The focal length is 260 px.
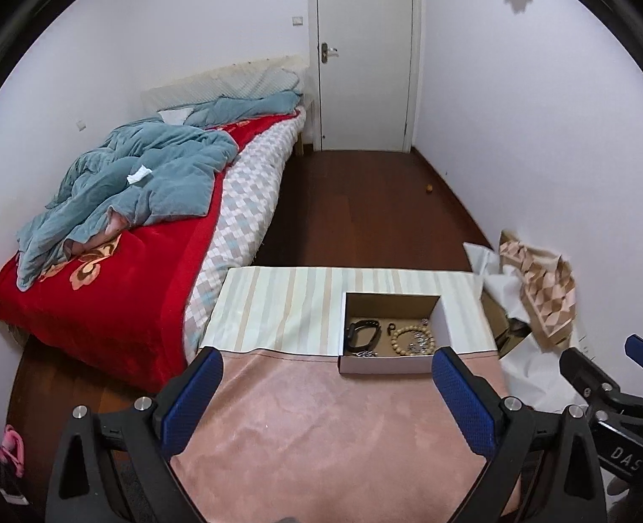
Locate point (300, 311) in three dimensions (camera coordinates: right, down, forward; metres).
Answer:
(-0.039, 0.095, 0.488)

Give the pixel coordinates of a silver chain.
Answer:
(367,353)

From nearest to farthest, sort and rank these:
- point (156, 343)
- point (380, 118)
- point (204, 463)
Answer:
point (204, 463)
point (156, 343)
point (380, 118)

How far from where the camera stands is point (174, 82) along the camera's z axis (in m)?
1.659

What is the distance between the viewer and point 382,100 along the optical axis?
1.975m

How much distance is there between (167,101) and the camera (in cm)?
175.4

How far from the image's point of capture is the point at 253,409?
35.7cm

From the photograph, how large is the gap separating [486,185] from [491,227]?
242 millimetres

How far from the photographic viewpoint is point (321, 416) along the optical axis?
13.82 inches

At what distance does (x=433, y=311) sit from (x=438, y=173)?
1.721 meters

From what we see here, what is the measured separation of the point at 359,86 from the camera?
1896 millimetres

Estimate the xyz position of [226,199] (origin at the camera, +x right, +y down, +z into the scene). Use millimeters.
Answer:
(-294, -192, 754)

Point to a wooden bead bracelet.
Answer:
(411, 339)

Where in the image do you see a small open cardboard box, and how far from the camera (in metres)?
[383, 365], 0.368 metres

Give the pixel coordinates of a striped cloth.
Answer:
[282,308]

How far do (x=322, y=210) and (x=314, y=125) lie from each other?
43.89 inches

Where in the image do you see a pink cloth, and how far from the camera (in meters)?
(324,431), 0.333 meters

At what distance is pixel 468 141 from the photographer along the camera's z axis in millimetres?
1294

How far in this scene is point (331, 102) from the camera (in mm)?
2009

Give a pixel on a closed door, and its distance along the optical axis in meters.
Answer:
[364, 70], 1.781 meters

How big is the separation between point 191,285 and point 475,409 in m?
0.534

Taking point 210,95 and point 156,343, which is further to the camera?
point 210,95

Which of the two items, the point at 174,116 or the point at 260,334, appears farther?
the point at 174,116
